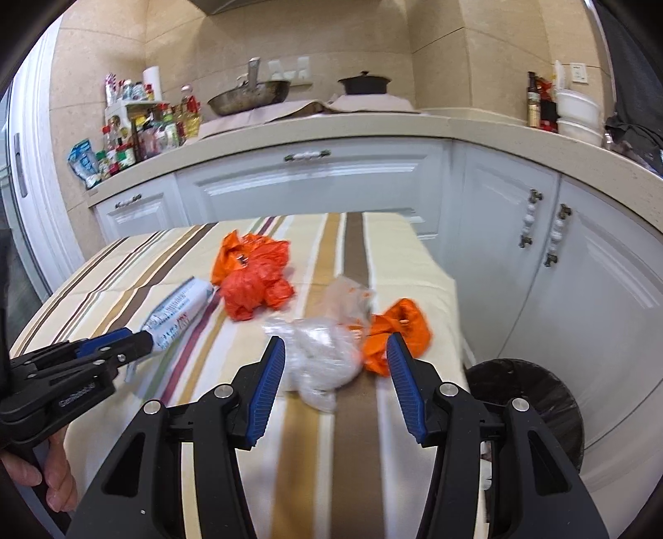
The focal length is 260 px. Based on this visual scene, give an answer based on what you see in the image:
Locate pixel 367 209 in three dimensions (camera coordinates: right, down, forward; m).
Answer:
(0.093, -0.200, 0.705)

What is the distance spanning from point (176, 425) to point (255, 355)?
5.12 inches

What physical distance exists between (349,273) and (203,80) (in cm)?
126.0

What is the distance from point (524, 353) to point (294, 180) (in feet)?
2.316

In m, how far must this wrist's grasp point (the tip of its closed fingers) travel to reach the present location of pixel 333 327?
0.038

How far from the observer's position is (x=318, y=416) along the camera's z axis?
0.146m

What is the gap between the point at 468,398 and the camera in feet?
0.231

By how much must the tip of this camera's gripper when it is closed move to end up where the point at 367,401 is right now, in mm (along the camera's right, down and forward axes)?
(20, 43, 23)

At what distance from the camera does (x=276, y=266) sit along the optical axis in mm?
238

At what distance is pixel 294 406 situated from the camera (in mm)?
153

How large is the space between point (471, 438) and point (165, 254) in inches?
18.42

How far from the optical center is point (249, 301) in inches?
8.39

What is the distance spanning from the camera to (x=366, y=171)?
0.642m

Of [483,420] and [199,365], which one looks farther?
[199,365]

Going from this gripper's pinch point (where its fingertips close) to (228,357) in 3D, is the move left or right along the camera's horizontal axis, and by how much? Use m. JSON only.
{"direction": "left", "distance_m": 0.089}

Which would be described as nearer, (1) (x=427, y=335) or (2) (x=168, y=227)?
(1) (x=427, y=335)

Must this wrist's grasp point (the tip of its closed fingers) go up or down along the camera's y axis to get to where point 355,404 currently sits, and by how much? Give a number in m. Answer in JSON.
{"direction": "down", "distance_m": 0.045}

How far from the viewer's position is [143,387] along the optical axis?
160mm

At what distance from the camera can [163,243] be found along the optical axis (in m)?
0.423

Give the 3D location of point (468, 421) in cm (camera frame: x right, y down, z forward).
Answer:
(4.0, 4.3, 6.0)

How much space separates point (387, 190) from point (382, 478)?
68.7 centimetres

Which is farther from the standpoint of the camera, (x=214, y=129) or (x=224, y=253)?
(x=214, y=129)

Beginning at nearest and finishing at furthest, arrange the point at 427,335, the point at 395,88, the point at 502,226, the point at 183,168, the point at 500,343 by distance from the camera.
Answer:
the point at 427,335, the point at 502,226, the point at 500,343, the point at 183,168, the point at 395,88

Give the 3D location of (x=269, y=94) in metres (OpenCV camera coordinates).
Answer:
(-0.216, -0.611, 0.661)

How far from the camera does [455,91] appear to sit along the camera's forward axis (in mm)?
632

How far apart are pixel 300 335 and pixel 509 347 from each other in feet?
1.848

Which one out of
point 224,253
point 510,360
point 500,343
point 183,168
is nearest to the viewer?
point 224,253
